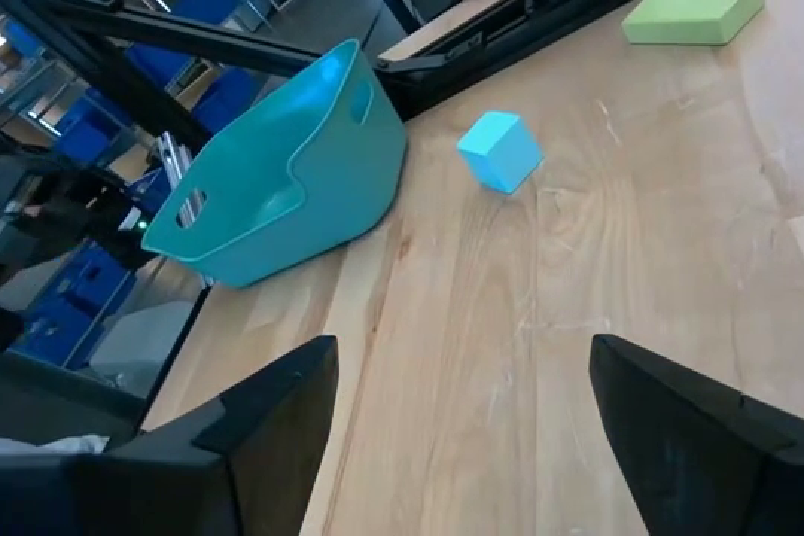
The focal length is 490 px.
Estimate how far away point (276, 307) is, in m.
0.351
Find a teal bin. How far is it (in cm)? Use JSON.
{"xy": [305, 180], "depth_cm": 28.5}
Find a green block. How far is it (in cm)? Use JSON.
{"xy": [712, 30], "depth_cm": 23.4}
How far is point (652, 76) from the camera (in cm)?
25.3
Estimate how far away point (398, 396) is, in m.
0.226
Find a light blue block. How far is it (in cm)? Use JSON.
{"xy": [498, 146], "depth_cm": 25.0}
